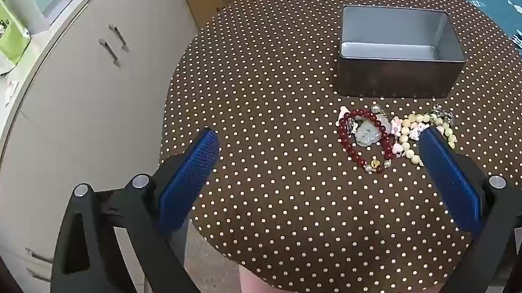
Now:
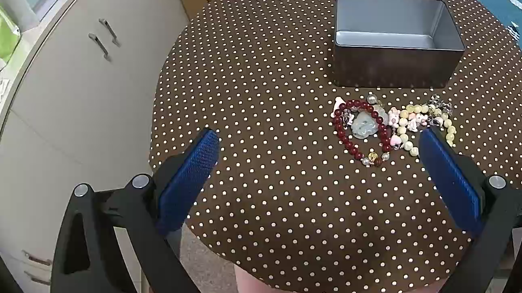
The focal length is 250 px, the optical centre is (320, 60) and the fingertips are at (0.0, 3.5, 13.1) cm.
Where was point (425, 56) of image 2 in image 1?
[426, 68]
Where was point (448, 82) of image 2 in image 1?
[450, 92]
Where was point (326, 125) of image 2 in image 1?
[330, 133]
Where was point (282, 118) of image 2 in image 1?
[289, 126]
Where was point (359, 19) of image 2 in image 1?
[364, 30]
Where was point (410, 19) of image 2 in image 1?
[413, 30]
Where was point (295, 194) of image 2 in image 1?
[299, 198]
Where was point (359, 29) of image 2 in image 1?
[364, 40]
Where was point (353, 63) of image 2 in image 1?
[355, 74]
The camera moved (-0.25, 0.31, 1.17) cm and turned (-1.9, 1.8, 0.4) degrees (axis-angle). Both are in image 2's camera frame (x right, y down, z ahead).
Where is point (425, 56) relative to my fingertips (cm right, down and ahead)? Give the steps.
Same point in image 1: (426, 68)
Lens distortion: small
Without the rotation = (426, 68) rotated by (1.9, -1.8, -0.4) degrees = (417, 59)
Parallax in x = 417 - 425 = -8 px, too small to triangulate
Depth ≈ 24.5 cm
Right of the camera ≈ 11.0 cm
Down from the camera ≈ -0.3 cm
From the fingertips = (right, down, depth) - fingertips = (11.0, -0.3, 24.5) - (0.0, 3.5, 13.1) = (11.0, -3.8, 11.4) cm
Between the fingers? no
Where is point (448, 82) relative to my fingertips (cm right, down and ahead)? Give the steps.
Same point in image 1: (450, 92)
Lens distortion: too large to triangulate
Depth ≈ 29.2 cm
Right of the camera ≈ 16.5 cm
Down from the camera ≈ 2.9 cm
From the fingertips = (right, down, depth) - fingertips = (16.5, 2.9, 29.2) - (0.0, 3.5, 13.1) = (16.5, -0.6, 16.1) cm
Between the fingers? no
